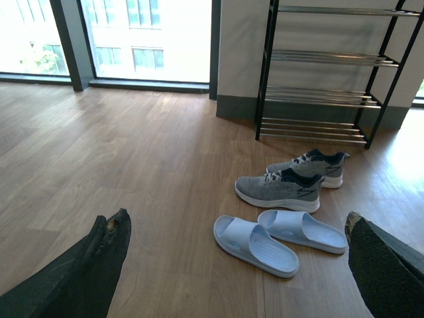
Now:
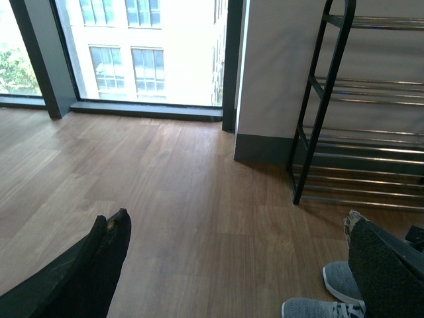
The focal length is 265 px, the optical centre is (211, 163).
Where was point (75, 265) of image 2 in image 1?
on the gripper
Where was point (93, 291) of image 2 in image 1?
on the gripper
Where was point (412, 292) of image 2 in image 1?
on the gripper
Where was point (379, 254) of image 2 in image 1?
on the gripper
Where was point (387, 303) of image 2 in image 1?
on the gripper
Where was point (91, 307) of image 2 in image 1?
on the gripper
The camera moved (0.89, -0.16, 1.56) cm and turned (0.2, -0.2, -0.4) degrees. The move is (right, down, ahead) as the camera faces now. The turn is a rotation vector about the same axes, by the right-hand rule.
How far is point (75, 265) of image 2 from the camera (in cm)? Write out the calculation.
Same point in image 1: it moves with the camera, so can't triangulate
Depth by eye ≈ 6.8 cm
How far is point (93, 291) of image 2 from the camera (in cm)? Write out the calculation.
Same point in image 1: it moves with the camera, so can't triangulate
Depth by eye ≈ 7.4 cm
